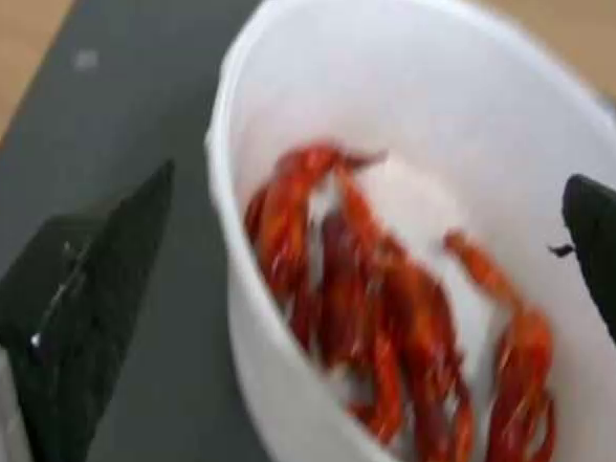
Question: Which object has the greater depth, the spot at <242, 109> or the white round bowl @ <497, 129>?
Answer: white round bowl @ <497, 129>

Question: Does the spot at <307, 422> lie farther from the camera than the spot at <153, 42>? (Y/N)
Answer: N

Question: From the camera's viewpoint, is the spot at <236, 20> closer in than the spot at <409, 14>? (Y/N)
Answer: N

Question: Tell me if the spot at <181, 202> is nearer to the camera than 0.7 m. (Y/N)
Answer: Y

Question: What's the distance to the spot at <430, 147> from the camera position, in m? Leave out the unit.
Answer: 0.319

